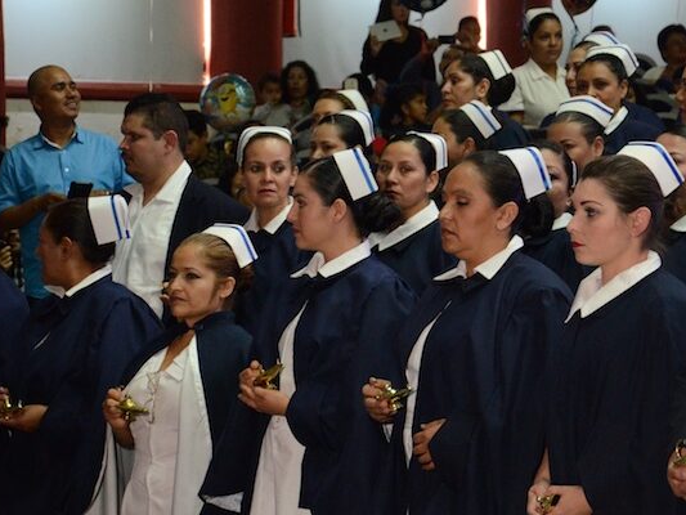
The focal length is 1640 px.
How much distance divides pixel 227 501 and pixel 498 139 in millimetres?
2250

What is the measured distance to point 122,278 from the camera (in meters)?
6.47

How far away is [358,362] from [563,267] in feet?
2.74

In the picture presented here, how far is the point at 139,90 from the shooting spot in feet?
44.3

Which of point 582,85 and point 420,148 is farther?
point 582,85

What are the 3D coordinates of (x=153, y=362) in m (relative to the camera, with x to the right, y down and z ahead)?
(-0.64, 0.36, 5.57)

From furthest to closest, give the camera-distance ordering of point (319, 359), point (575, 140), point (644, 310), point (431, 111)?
point (431, 111), point (575, 140), point (319, 359), point (644, 310)

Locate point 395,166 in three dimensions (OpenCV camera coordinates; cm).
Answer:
(18, -31, 559)

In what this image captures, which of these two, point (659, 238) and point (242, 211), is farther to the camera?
point (242, 211)

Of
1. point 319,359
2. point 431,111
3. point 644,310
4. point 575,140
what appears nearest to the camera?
point 644,310

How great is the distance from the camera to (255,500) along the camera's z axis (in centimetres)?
523

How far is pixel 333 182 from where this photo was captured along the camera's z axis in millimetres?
5246

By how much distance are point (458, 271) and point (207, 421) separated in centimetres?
121

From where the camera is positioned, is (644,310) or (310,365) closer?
(644,310)

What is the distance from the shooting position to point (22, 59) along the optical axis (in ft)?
42.0

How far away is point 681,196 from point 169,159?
90.5 inches

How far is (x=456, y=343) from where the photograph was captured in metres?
4.54

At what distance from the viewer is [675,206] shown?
16.6 feet

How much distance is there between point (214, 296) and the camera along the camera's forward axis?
5.51 meters

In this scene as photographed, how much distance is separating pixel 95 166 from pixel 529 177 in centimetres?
309

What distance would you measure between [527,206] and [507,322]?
45 cm

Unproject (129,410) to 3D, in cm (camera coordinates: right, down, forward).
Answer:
(-70, 50, 534)

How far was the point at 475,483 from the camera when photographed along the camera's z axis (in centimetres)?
445
